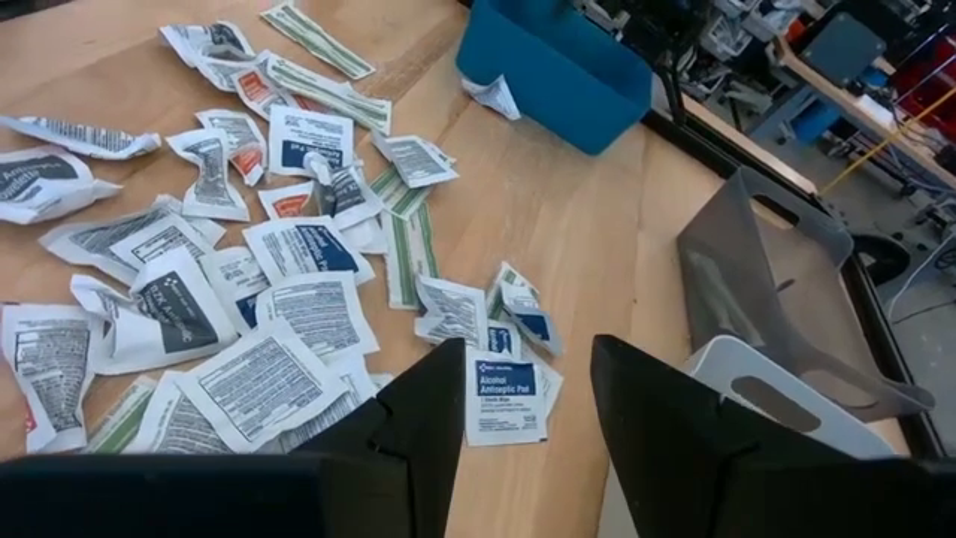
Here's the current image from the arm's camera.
1. Tell me whether the blue bin at <578, 76> is above or below the gripper axis in the wrist view, and how far. In inches, please.
Up by 3 inches.
2. Compute the lateral displacement of the blue bin at <578, 76> from the center of the fingertips. In inches, please.
Right by 3 inches.
3. fingertips—the white printed packet at <51, 187> distance? In inches, please.
9 inches.
4. What lateral correction lines the TCP up with the grey bin at <762, 260>? In inches, please.
Right by 7 inches.
5. What depth would a depth sensor at the camera report for the blue bin at <578, 76>? In inches, please.
17 inches.
6. how far is the grey bin at <762, 260> in front of gripper along the direction its pointing
In inches, please.
9 inches.
